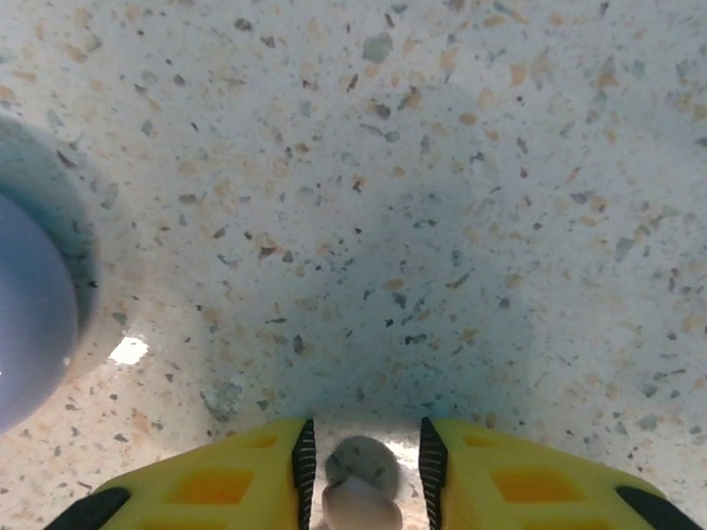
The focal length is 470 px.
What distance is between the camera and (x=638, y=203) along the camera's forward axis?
0.258 ft

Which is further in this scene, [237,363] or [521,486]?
[237,363]

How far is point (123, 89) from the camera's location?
0.263 ft

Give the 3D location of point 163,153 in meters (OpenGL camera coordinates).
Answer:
(-0.034, 0.020, -0.082)

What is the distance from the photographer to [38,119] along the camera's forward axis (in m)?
0.082

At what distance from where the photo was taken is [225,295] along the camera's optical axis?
0.088 meters

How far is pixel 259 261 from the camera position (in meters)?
0.086

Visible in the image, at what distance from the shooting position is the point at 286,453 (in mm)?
72

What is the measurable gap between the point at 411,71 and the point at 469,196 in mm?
23

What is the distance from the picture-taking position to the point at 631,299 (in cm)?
8.3

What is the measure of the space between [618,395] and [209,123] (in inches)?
3.56

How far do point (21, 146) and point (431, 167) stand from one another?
73 millimetres

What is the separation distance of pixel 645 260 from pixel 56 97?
0.108 m

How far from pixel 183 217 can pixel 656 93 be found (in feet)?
0.274

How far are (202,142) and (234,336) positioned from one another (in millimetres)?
36

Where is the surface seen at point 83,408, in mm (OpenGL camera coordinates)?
(-56, -30, -96)

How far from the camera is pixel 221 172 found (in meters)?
0.082

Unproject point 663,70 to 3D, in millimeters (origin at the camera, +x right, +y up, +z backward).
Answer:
(50, 31, -74)

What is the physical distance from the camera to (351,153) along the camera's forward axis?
0.080m
